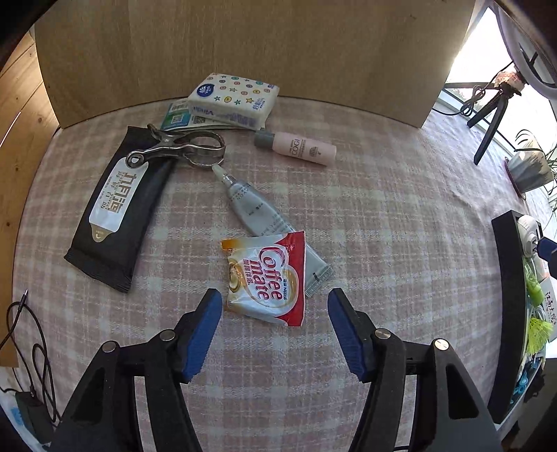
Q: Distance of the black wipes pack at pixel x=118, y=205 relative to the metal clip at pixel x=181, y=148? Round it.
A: 7 cm
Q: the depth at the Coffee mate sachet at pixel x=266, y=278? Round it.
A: 13 cm
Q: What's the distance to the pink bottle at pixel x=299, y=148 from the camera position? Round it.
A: 17 cm
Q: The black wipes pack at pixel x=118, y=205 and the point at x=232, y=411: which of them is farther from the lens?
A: the black wipes pack at pixel x=118, y=205
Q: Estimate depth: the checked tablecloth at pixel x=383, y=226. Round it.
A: 17 cm
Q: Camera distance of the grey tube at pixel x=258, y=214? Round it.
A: 15 cm
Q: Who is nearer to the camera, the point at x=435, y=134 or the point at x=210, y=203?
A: the point at x=210, y=203
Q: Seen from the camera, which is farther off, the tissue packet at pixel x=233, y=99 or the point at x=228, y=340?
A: the tissue packet at pixel x=233, y=99
